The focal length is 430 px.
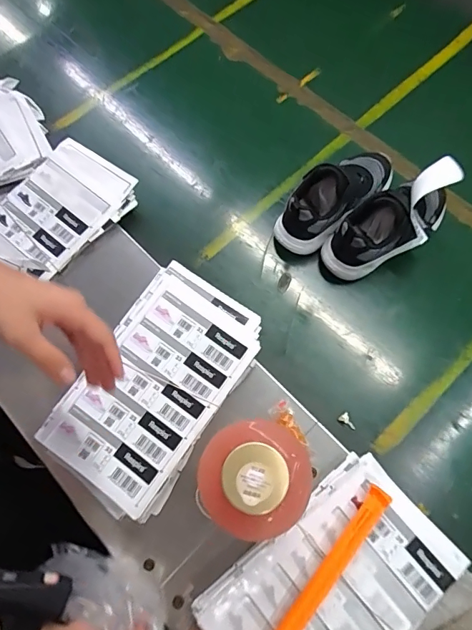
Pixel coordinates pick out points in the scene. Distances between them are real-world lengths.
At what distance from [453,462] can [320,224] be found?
13.42 inches

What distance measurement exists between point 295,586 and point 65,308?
1.189 ft

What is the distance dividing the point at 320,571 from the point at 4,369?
51.7 cm

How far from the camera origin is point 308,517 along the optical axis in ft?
1.528

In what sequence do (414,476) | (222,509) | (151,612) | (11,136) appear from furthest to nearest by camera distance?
(11,136), (414,476), (151,612), (222,509)

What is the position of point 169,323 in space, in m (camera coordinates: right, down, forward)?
(-0.082, 0.011, 0.536)

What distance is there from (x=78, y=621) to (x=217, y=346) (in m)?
0.315

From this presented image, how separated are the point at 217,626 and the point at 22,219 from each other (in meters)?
0.561

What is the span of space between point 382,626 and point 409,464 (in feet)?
0.567

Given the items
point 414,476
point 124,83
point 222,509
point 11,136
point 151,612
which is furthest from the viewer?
point 124,83

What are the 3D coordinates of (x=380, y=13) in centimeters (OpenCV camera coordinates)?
(27.9, -57.9, 83.5)

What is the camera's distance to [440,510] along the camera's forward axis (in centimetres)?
51.0

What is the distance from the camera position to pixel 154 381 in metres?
0.516

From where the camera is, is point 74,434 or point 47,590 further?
point 74,434

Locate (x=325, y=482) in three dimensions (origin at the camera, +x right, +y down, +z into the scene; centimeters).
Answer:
(9.9, 18.5, 48.0)

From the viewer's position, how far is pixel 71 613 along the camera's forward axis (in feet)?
1.430

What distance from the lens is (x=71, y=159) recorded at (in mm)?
649

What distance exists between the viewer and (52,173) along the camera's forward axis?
0.639m

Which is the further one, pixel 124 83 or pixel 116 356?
pixel 124 83

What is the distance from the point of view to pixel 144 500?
0.471m

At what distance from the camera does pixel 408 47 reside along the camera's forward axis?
33.26 inches

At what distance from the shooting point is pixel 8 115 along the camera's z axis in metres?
0.666
